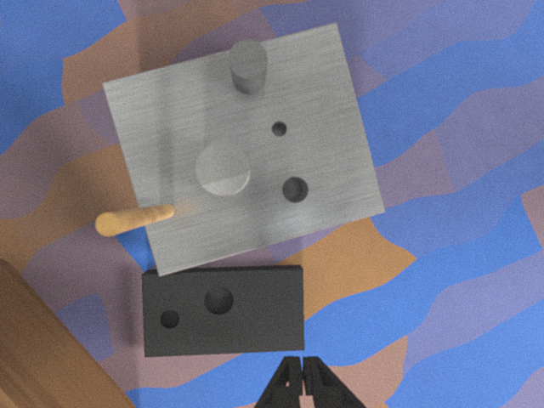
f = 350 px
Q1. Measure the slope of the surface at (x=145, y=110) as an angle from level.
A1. about 0 degrees

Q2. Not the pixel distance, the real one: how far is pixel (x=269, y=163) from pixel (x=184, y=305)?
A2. about 80 mm

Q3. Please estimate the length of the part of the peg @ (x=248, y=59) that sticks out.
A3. about 18 mm

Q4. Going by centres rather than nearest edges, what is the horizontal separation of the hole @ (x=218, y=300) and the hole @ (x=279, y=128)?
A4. about 77 mm

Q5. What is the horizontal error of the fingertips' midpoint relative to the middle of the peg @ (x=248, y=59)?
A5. about 113 mm

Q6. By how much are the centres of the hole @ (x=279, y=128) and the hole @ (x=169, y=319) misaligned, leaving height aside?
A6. about 94 mm

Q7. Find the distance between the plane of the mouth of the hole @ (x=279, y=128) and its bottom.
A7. about 10 mm

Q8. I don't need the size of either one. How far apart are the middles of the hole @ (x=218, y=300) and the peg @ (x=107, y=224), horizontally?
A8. about 46 mm

